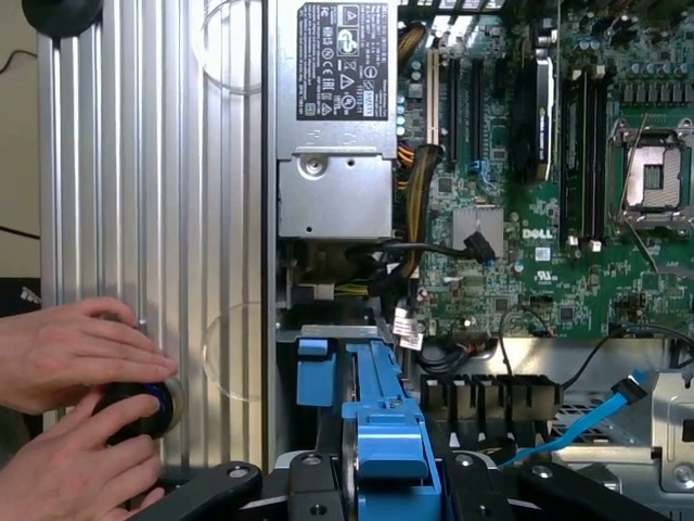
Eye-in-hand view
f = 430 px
In camera coordinates, the surface at (x=316, y=159) has a depth of 236 mm.
In this image, the depth of the surface at (x=570, y=242) is roughly 362 mm.
The camera's distance to the surface at (x=245, y=276) comes out to 410 mm.
Looking through the camera, the surface at (x=311, y=297) is about 270 mm away.
Between the surface at (x=205, y=203) and the surface at (x=116, y=432), the one more in the foreground is the surface at (x=116, y=432).
The surface at (x=429, y=42) has a depth from the camera of 373 mm.
